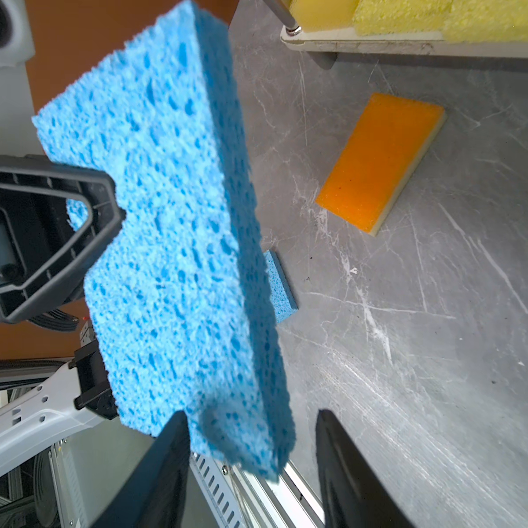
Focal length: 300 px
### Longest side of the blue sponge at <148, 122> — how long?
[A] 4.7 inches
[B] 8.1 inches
[A]

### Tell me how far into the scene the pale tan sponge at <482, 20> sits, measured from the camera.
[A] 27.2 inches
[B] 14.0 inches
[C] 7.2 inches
[C]

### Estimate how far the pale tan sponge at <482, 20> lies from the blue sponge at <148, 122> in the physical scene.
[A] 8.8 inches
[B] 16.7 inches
[A]

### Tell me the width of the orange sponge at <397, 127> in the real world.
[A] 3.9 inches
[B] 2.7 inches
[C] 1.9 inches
[B]

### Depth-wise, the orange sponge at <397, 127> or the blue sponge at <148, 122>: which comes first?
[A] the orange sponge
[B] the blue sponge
[B]

